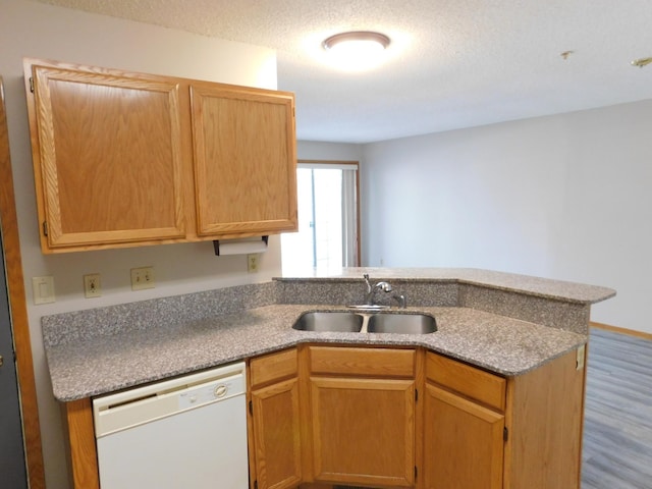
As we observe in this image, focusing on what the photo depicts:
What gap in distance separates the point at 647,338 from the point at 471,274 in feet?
9.76

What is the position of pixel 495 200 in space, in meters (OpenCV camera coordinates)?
(2.17, -0.57, 5.38)

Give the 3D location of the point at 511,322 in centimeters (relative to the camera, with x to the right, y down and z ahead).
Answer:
(94, 40, 213)

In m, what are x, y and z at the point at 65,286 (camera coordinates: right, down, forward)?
(-1.20, 0.19, 1.93)

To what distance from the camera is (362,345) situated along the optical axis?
6.40 feet

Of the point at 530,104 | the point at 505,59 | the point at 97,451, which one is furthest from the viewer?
the point at 530,104

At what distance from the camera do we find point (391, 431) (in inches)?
77.5

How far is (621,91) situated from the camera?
3.64m

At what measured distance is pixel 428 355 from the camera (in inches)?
74.8

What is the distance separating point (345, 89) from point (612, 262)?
3360mm

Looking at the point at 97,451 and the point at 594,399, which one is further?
the point at 594,399

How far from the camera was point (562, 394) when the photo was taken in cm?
182

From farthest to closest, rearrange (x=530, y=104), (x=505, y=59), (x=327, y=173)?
(x=327, y=173), (x=530, y=104), (x=505, y=59)

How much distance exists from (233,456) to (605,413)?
8.32 ft

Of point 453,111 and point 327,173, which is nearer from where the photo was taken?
point 453,111

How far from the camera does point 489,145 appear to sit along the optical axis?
538 cm

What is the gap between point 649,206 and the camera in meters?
4.10

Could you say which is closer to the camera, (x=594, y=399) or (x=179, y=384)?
(x=179, y=384)

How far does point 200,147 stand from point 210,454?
4.33 feet

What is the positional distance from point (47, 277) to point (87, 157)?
0.62 metres

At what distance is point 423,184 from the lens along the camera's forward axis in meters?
6.34

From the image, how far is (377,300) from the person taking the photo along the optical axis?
252 cm

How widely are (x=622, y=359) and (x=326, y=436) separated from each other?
3186mm
